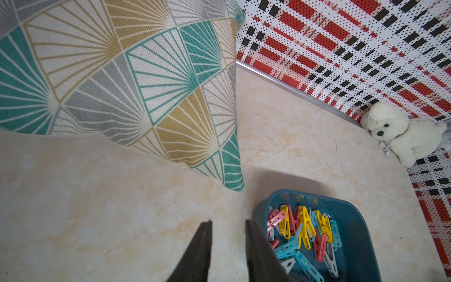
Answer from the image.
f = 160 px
TCP to the yellow clothespin at pixel [304, 217] along tool axis (inches): 6.2
horizontal and vertical gripper correction for the patterned pillow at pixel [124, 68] (inches; use signs: + is right and down): (-4.1, -3.0)
tip-to-dark teal storage box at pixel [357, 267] offset (inches; use signs: + is right and down and forward): (+10.3, +10.8, +4.4)
axial distance tip to the patterned pillow (inches): 4.3
the yellow clothespin at pixel [304, 217] left-right relation to gripper: right
